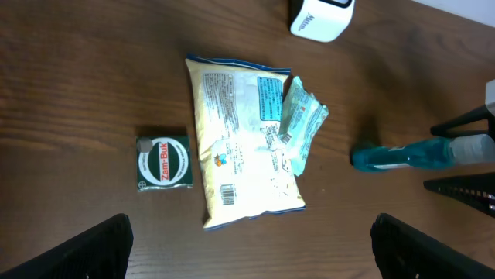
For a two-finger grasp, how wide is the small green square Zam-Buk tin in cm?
5.9
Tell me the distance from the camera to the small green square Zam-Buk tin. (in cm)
29.4
